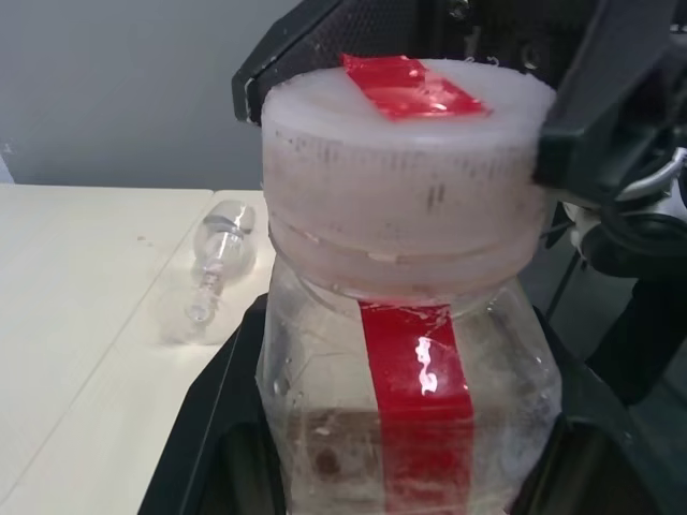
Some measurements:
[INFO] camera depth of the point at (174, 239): 0.538m
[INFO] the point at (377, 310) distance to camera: 0.061m
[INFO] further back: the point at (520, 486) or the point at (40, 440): The point at (40, 440)
